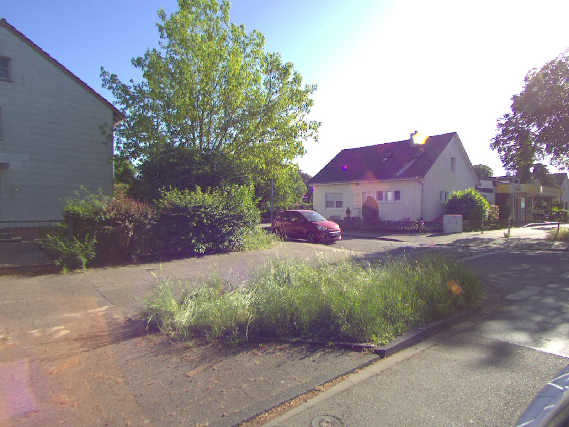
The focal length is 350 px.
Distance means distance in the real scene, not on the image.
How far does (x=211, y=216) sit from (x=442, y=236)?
14.0m

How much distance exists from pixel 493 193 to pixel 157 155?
98.5 ft

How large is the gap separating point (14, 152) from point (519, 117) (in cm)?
2584

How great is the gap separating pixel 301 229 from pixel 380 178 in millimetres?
12034

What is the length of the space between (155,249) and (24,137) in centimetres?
1005

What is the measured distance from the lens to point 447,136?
26.9 m

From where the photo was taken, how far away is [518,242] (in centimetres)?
1640

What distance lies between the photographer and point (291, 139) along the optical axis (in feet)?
57.0

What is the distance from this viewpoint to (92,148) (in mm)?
16320

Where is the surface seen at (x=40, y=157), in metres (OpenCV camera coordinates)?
(-10.55, -2.33, 14.99)

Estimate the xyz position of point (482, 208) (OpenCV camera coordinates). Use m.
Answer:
(13.09, -0.33, 23.71)

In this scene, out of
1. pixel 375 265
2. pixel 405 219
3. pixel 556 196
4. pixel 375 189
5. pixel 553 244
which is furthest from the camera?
pixel 556 196

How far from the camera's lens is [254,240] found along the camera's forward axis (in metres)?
12.1

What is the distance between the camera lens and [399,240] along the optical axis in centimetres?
1863

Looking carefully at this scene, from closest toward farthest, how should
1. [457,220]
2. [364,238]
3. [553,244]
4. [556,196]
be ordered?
[553,244] → [364,238] → [457,220] → [556,196]

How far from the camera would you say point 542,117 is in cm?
1946

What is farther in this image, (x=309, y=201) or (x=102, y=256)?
(x=309, y=201)

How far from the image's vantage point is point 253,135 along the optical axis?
50.8 feet

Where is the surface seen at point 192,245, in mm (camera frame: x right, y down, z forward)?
(-2517, 842, 9563)

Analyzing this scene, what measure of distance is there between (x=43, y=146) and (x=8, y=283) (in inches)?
432

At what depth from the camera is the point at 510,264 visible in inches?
398

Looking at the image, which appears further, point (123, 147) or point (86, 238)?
point (123, 147)

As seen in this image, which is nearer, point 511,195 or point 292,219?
point 292,219
